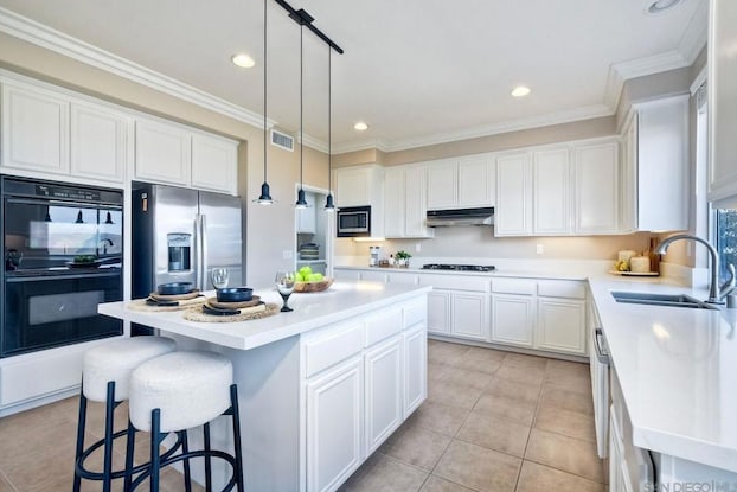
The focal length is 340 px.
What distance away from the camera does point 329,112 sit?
3.78 m

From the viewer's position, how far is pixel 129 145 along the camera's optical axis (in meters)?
3.03

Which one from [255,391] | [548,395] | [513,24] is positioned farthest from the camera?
[548,395]

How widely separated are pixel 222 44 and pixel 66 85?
1.23m

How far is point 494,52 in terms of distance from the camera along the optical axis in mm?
2686

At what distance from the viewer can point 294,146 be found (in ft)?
15.1

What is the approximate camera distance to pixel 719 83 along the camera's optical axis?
1056 millimetres

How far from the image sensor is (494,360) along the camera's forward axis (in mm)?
3635

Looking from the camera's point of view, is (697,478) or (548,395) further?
(548,395)

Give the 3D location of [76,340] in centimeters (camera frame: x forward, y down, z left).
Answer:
(271, 75, 231)

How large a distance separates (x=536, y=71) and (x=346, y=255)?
11.8 ft

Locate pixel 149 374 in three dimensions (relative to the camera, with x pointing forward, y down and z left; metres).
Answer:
(1.25, 0.47, 0.80)

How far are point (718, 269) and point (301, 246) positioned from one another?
435 centimetres

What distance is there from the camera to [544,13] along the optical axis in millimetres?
2236

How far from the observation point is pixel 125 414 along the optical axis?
2.48 meters

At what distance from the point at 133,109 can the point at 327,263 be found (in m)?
2.97

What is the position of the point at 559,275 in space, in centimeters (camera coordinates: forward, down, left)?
(373, 32, -206)

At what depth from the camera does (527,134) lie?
4099 millimetres

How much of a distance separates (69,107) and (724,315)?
4.32m

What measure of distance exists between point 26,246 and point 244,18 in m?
2.22

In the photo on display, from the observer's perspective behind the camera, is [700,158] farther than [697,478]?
Yes

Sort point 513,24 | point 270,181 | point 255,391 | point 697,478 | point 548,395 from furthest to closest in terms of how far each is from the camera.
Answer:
point 270,181
point 548,395
point 513,24
point 255,391
point 697,478

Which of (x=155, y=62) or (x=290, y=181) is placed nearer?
(x=155, y=62)
